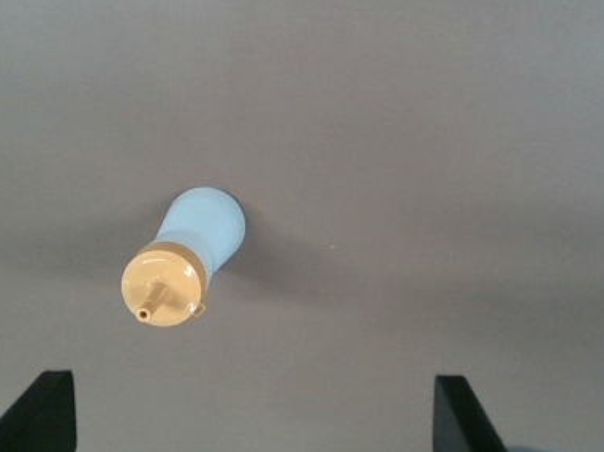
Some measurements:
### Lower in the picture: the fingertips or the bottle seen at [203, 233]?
the fingertips

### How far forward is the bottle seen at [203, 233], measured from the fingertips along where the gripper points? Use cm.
about 29.1 centimetres

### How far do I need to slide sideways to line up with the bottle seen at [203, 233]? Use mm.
58 millimetres left

